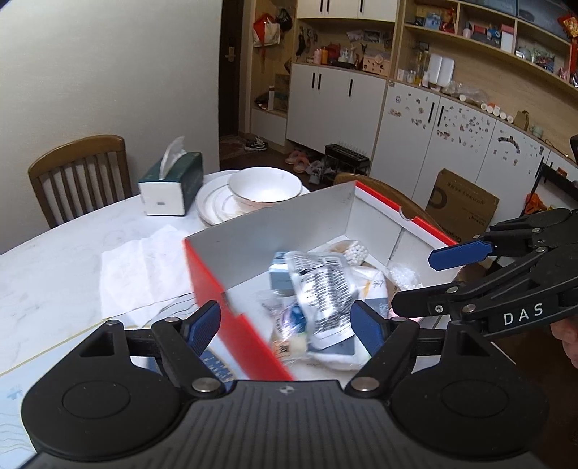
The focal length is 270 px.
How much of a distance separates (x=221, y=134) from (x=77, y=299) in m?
3.019

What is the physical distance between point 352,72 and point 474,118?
99.2cm

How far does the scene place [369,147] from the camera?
194.3cm

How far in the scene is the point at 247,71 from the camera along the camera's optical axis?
2562mm

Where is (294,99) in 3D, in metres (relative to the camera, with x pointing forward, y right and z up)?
(2.304, 0.088, 1.327)

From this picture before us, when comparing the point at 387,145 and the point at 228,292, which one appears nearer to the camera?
the point at 228,292

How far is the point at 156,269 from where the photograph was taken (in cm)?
36.6

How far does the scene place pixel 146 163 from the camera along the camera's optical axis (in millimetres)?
1079

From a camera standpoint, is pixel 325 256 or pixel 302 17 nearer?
pixel 325 256

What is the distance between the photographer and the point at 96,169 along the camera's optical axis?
88.5cm

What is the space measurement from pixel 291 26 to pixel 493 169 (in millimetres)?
2403

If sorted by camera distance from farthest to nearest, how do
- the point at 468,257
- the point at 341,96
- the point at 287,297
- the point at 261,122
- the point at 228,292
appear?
the point at 261,122, the point at 341,96, the point at 228,292, the point at 287,297, the point at 468,257

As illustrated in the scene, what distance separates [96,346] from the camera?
7.1 centimetres

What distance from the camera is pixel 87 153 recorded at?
81.3cm

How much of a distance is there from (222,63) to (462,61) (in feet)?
7.680

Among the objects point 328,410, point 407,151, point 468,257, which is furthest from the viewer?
point 407,151

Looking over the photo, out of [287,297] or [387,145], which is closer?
[287,297]

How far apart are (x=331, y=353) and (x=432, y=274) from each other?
203mm

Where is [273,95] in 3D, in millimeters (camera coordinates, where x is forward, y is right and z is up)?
(2553, -130, 1526)

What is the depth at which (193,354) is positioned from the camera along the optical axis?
0.074m

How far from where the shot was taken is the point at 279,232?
359 millimetres

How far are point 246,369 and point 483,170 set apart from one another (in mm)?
1780

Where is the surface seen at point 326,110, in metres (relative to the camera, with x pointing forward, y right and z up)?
(2.097, 0.343, 1.110)
